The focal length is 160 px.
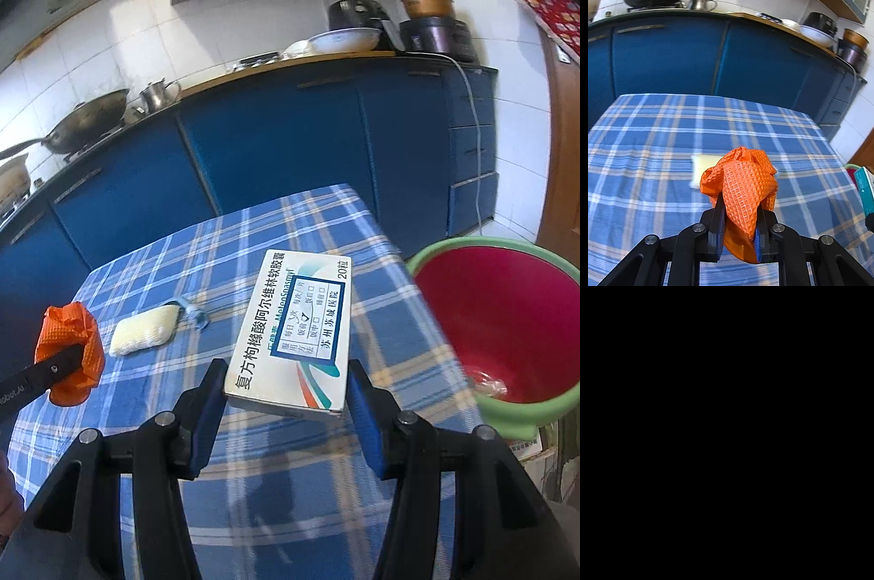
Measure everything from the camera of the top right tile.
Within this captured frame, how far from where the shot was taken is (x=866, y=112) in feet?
3.20

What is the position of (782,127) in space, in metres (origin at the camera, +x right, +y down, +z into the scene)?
(0.121, -0.039, 0.361)

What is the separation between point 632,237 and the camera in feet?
0.43

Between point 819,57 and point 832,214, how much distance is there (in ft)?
2.58

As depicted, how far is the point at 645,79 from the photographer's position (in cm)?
45.7

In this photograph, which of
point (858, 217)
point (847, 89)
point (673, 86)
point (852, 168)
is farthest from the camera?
point (847, 89)

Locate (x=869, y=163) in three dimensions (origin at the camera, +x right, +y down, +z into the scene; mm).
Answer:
(1156, 148, 944)

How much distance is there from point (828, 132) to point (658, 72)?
1349mm

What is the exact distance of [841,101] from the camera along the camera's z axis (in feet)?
3.28

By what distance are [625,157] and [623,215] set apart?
99 millimetres

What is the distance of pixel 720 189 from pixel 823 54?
2.874 feet

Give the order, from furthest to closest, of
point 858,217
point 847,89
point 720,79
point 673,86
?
point 847,89, point 720,79, point 673,86, point 858,217

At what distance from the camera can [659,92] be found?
51.3cm

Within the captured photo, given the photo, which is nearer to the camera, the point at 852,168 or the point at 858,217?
the point at 858,217

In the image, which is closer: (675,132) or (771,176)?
(771,176)

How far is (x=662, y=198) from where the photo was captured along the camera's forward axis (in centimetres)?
18.0

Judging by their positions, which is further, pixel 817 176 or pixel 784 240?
pixel 817 176

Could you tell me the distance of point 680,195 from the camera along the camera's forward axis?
0.19 metres

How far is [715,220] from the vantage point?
77 mm

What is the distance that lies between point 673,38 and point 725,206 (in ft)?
1.72

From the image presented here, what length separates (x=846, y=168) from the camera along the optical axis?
342mm

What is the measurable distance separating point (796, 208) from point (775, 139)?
0.510ft

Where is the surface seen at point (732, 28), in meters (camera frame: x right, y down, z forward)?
(-0.002, -0.398, 0.445)
